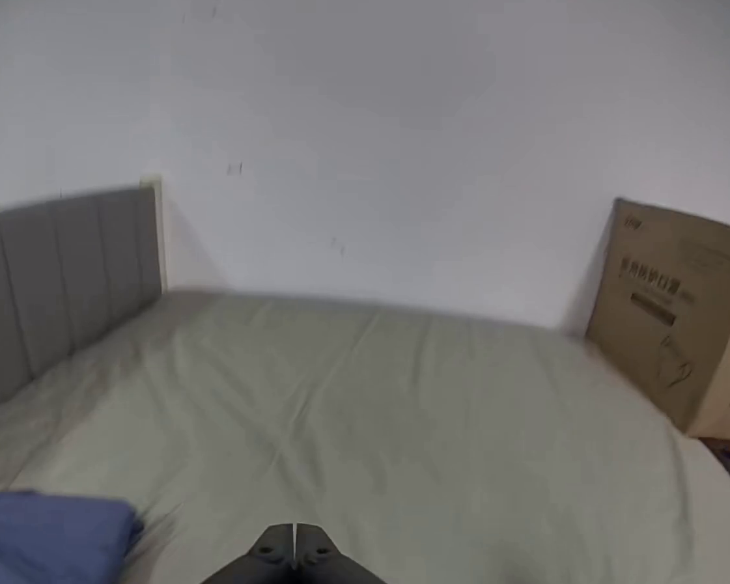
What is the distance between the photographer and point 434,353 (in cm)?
88.5

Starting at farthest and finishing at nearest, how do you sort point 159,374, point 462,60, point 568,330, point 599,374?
1. point 568,330
2. point 462,60
3. point 599,374
4. point 159,374

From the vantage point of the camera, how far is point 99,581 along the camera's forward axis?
208mm

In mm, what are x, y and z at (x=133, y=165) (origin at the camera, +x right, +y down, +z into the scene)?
(-765, -479, 1079)

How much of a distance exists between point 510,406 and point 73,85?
1.716 metres

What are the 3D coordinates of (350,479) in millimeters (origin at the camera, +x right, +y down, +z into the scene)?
(-14, 244, 442)

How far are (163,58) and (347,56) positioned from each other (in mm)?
603

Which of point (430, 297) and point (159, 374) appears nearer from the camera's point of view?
point (159, 374)

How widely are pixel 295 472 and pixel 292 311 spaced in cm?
65.9

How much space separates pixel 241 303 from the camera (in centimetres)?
108.7

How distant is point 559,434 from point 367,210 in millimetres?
812

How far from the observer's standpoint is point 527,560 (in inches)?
13.10

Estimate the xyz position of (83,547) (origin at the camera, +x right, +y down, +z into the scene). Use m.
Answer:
(-0.285, 0.254, 0.236)

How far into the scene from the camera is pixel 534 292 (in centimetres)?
119.5

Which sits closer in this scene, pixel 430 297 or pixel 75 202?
pixel 75 202

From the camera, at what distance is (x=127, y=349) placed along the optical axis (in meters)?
0.723

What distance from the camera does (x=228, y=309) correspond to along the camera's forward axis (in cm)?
103.5

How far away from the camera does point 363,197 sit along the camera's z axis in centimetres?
112.8

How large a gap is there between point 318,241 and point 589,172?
0.936 metres

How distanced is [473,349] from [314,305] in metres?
0.490

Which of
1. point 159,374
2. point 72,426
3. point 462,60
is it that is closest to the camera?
point 72,426

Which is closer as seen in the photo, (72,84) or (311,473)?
(311,473)

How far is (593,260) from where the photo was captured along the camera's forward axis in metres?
1.161
